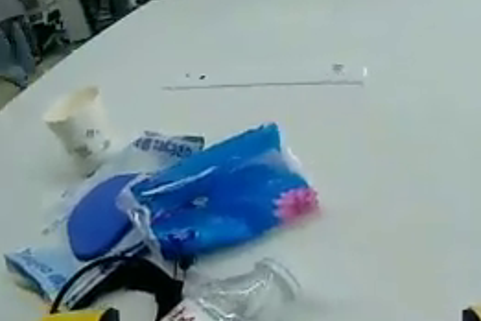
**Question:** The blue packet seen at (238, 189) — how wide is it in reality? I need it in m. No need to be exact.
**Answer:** 0.08

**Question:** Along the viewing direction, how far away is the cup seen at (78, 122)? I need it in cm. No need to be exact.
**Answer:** 39

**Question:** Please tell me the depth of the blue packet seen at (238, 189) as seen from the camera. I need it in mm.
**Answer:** 312

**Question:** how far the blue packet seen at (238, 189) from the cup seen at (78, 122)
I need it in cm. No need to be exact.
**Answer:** 21

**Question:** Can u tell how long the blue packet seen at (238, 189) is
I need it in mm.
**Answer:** 138

